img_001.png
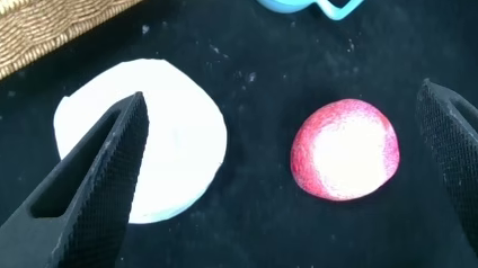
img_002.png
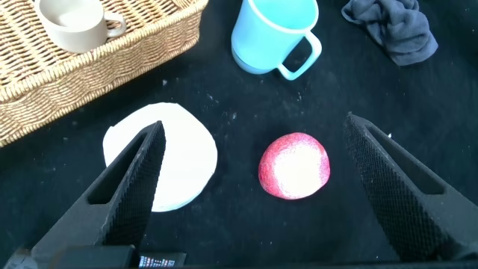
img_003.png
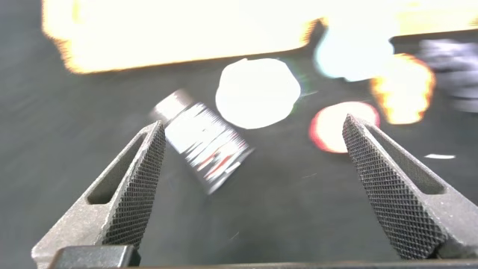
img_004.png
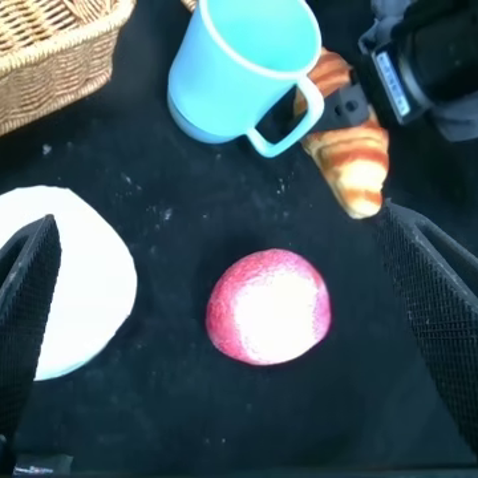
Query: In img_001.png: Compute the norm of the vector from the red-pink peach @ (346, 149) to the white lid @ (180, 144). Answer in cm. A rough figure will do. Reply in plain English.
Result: A straight line from the red-pink peach @ (346, 149) to the white lid @ (180, 144) would be 10 cm long.
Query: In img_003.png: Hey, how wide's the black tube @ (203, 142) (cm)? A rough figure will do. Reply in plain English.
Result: The physical width of the black tube @ (203, 142) comes out to 8 cm.
